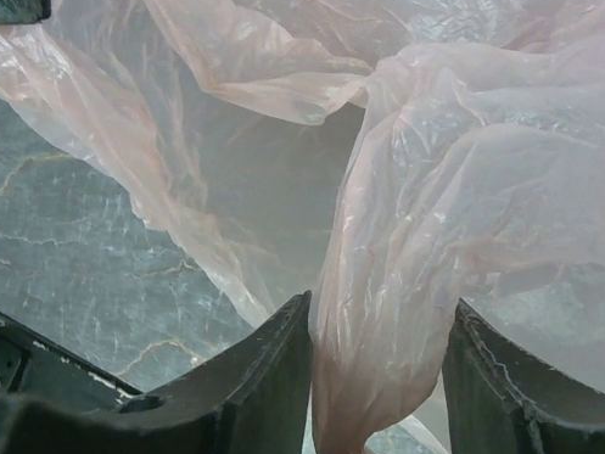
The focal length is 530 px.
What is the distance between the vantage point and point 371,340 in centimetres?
12.7

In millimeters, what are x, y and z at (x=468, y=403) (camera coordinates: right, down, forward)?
(30, 32, 92)

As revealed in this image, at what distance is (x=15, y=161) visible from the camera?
567mm

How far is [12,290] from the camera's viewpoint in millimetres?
532

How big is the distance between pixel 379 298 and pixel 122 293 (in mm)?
398

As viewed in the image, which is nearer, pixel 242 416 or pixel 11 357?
pixel 242 416

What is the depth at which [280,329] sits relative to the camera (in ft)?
0.373

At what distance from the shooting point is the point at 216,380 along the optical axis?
0.087m

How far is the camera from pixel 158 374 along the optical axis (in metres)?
0.451

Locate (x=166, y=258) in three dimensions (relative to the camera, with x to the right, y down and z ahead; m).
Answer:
(-0.114, 0.028, 0.473)

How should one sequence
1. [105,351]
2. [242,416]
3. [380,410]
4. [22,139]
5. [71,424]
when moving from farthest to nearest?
[22,139], [105,351], [380,410], [242,416], [71,424]

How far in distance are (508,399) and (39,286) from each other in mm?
523

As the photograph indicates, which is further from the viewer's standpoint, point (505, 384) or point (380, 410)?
point (380, 410)

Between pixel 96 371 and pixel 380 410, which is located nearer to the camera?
pixel 380 410

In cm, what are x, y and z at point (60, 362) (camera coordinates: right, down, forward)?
(-20.9, 11.9, 49.0)

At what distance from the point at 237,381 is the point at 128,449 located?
0.041m

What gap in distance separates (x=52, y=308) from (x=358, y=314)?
452 mm

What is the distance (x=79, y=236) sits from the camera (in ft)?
1.689

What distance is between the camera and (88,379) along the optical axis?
1.555 ft

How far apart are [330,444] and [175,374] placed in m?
0.342

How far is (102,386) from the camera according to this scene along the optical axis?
0.467 metres

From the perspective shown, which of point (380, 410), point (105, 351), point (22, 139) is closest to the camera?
point (380, 410)

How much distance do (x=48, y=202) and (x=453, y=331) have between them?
505 millimetres
